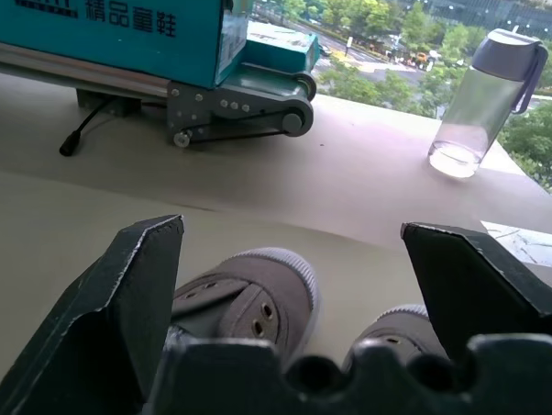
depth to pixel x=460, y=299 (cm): 7.5
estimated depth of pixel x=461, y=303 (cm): 7.5
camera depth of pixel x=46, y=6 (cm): 28.6
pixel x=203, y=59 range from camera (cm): 30.0
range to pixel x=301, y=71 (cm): 41.7
